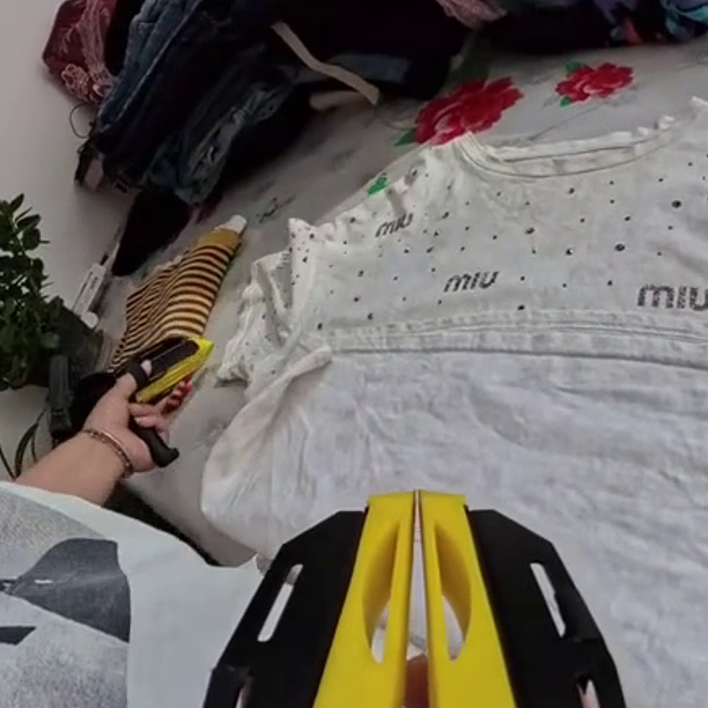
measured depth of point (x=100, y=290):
1247 millimeters
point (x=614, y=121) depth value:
353 millimeters
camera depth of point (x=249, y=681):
60 millimeters
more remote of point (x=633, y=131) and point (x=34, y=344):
Point (x=34, y=344)
